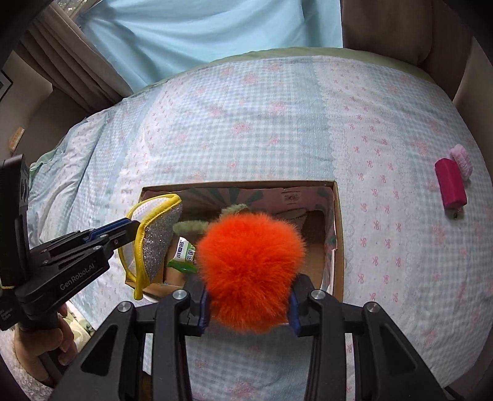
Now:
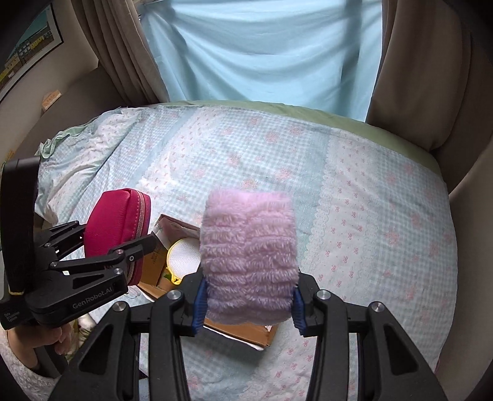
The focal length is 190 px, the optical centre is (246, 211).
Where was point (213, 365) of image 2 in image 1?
[263, 363]
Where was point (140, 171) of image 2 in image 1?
[118, 164]
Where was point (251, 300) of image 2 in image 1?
moved
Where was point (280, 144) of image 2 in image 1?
[262, 82]
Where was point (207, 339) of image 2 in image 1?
[245, 332]
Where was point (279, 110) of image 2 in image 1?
[250, 57]
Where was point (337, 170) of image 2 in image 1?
[334, 89]
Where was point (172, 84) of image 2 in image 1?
[132, 77]
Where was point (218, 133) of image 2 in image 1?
[191, 95]
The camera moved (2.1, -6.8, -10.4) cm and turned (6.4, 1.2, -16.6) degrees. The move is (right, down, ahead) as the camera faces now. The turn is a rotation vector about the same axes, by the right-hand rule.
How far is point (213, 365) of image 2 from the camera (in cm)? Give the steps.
Same point in image 1: (263, 363)
Lens distortion: too large to triangulate
Estimated depth ≈ 31.8 cm
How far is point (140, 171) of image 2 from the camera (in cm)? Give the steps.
Same point in image 1: (118, 164)
Lens distortion: too large to triangulate
Estimated depth ≈ 64.6 cm
